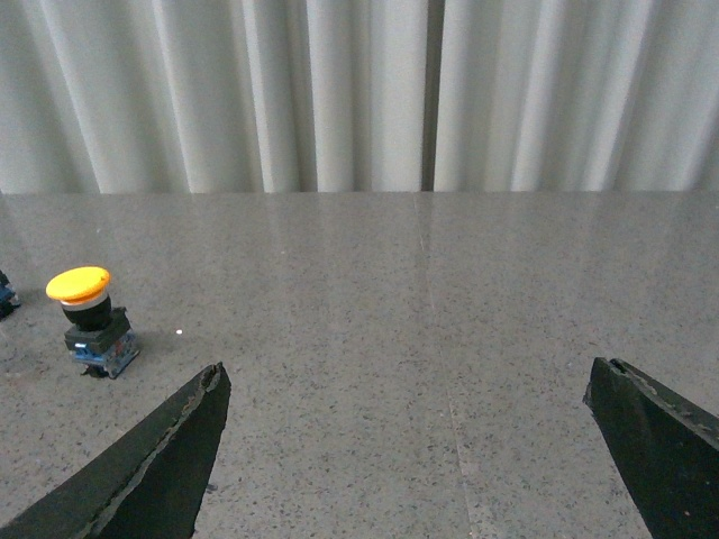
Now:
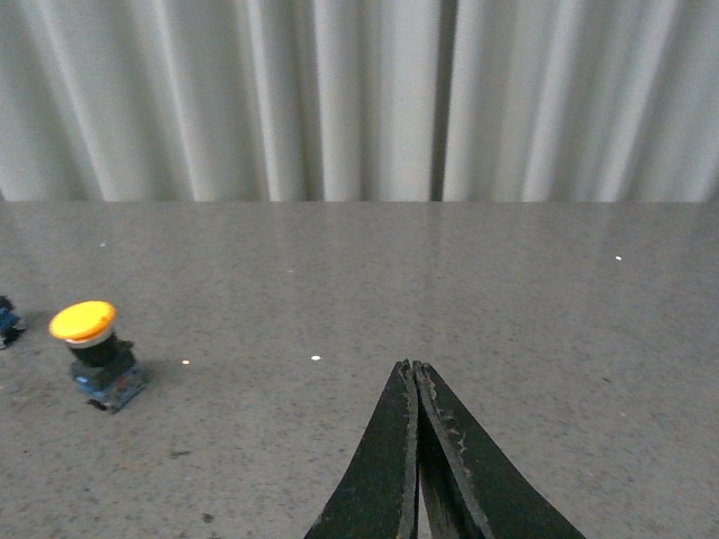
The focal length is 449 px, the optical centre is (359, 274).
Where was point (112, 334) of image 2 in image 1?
[108, 298]
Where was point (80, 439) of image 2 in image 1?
[73, 400]
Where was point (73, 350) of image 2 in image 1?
[68, 314]
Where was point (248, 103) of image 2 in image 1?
[243, 97]
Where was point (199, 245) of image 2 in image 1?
[193, 231]
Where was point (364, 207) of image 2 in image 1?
[356, 196]
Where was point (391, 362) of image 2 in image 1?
[381, 329]
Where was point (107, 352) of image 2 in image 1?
[104, 315]
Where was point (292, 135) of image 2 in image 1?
[286, 127]
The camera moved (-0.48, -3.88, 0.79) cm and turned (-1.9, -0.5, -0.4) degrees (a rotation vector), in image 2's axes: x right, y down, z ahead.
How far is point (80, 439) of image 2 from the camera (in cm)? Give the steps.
Same point in image 1: (73, 400)
Lens distortion: small
Corrected for the turn = (73, 400) rotated by (1.9, 0.5, 0.4) degrees = (80, 381)
Parallax in y = 381 - 439 = -58 px
Pixels from centre = 381 - 274 = 107 px
Depth = (focal length * move down - pixels from centre * move ahead) / parallax = (449 * (-3.88) - 107 * 0.79) / (-58) = (-1742.12 - 84.53) / (-58) = -1826.65 / (-58) = 31.5 cm
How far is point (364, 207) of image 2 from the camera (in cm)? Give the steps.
Same point in image 1: (356, 196)
Lens distortion: small
Corrected for the turn = (356, 196) rotated by (1.9, 0.5, 0.4) degrees = (361, 181)
Parallax in y = 181 - 207 = -26 px
Pixels from centre = 181 - 274 = -93 px
Depth = (focal length * move down - pixels from centre * move ahead) / parallax = (449 * (-3.88) - (-93) * 0.79) / (-26) = (-1742.12 - (-73.47)) / (-26) = -1668.65 / (-26) = 64.2 cm
